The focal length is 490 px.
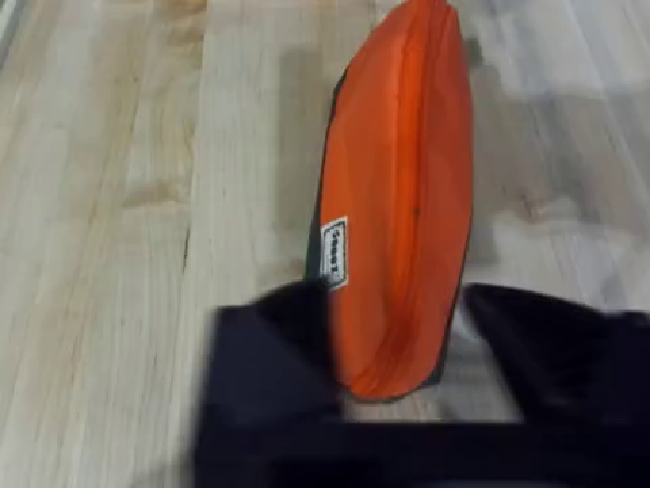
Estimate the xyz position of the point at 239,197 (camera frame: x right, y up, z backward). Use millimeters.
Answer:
(-56, 30, -318)

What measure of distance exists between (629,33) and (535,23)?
64mm

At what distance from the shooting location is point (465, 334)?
10.78 inches

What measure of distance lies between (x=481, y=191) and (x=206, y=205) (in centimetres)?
17.4

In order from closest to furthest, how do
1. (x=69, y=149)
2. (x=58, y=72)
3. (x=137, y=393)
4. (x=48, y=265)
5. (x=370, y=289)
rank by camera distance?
(x=370, y=289) → (x=137, y=393) → (x=48, y=265) → (x=69, y=149) → (x=58, y=72)

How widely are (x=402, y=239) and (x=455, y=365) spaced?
0.095 metres

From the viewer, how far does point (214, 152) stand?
0.335m

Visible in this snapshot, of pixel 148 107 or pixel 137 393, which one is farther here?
pixel 148 107

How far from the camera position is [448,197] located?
0.220 metres

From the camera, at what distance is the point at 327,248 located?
9.03 inches

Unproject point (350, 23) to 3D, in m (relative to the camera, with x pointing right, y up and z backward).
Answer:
(0.019, 0.171, -0.388)

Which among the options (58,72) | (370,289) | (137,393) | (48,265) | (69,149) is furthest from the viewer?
(58,72)

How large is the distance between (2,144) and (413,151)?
30.7 centimetres

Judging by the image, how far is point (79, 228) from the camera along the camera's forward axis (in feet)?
1.017

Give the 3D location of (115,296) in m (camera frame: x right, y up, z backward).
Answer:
(-0.126, -0.031, -0.288)

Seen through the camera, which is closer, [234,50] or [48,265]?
[48,265]

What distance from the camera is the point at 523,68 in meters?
0.362

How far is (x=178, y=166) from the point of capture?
0.330 metres

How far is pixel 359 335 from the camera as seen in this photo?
216 mm

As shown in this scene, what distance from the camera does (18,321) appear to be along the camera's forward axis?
28.2cm

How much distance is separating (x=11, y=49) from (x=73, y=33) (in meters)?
0.053

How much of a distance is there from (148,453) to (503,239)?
232 millimetres

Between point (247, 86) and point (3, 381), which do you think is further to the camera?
point (247, 86)
